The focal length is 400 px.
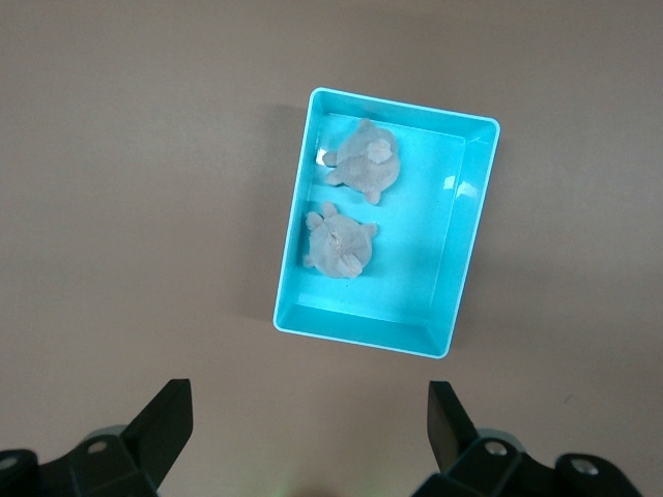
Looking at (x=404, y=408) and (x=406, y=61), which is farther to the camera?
(x=404, y=408)

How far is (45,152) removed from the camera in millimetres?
612

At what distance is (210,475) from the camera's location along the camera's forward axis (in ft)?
2.27

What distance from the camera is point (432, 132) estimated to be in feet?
1.97

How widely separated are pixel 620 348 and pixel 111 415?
0.85m

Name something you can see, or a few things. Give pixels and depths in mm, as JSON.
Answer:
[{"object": "blue container", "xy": [463, 233], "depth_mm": 551}]

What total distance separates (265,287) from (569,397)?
531mm

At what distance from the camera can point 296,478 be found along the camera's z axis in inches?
27.14

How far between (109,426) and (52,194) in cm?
39.6

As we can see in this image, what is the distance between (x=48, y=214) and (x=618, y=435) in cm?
99.8

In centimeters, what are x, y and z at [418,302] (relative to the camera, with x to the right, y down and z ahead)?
(13.2, 7.9, 63.9)

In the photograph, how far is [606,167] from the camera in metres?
0.60

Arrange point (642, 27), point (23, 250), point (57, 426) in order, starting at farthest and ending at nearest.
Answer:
1. point (57, 426)
2. point (23, 250)
3. point (642, 27)

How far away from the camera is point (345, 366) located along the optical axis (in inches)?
25.84

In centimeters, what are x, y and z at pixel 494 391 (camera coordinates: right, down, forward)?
(26.4, 23.0, 65.9)

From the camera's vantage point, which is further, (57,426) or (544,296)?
(57,426)

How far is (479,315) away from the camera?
640 millimetres

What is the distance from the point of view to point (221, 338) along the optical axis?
653mm
